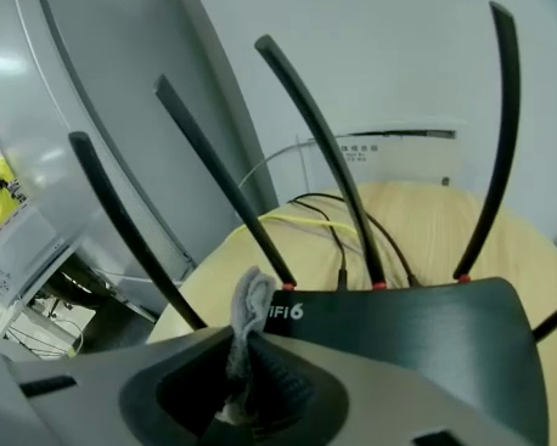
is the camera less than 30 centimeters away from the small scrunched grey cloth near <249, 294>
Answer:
Yes.
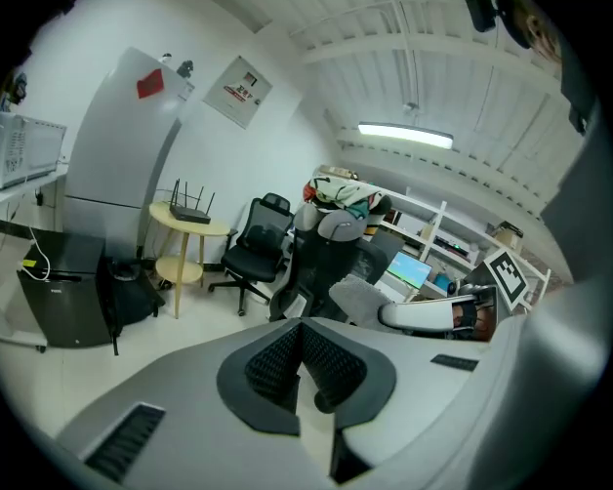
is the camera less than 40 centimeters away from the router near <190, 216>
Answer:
No.
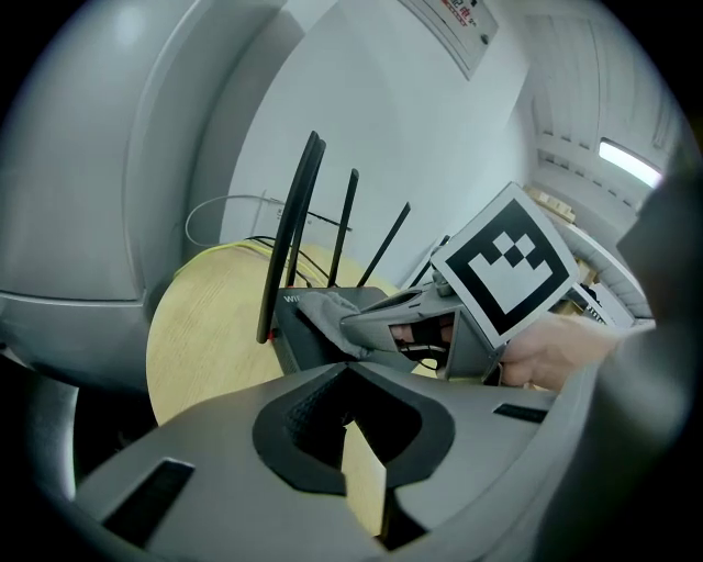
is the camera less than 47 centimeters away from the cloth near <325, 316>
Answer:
Yes.
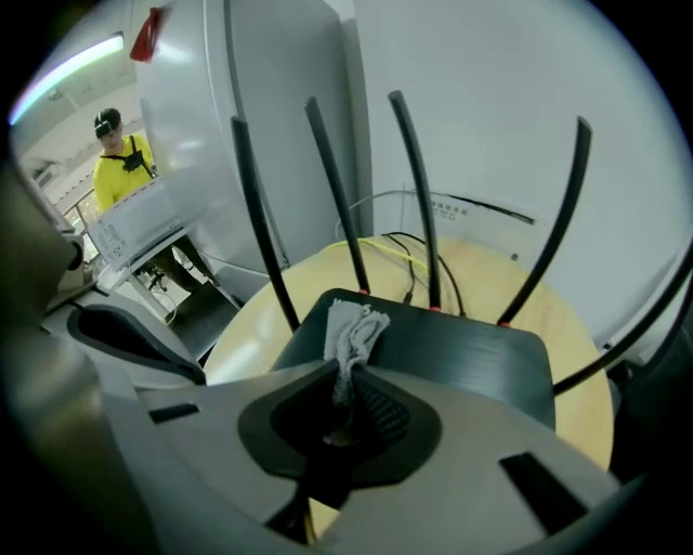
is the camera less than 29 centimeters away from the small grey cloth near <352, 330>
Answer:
Yes.
